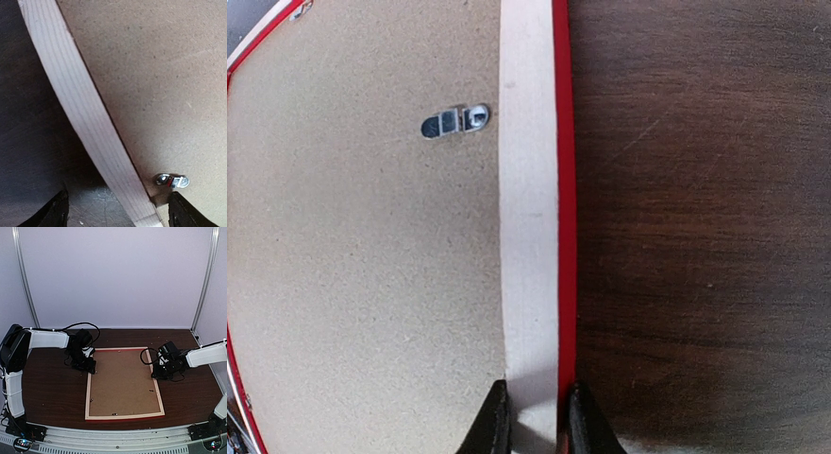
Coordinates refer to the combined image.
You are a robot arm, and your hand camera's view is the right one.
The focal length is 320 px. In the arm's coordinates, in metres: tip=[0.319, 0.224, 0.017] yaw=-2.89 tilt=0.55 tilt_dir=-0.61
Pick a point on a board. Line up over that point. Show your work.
Board: pixel (368, 264)
Spot straight below the gripper: (544, 392)
Offset right in the image ~ -0.079 m
Offset up in the image ~ 0.037 m
Image right, in the arm's axes = (cos(yaw), sin(yaw)) = (cos(-2.89), sin(-2.89)) = (-0.969, -0.249)
Image up, in the arm's axes = (-sin(yaw), cos(yaw)) = (0.249, -0.969)
Move = offset right * image right + offset up * image up = -0.079 * (-0.969, -0.249) + 0.037 * (0.249, -0.969) = (0.086, -0.016) m
Goal = tip + move = (0.319, 0.224) + (0.086, -0.016) = (0.405, 0.208) m
Distance to move = sqrt(0.086**2 + (-0.016)**2) = 0.087 m
Already lined up (within 0.02 m)? 0.087 >= 0.02, so no
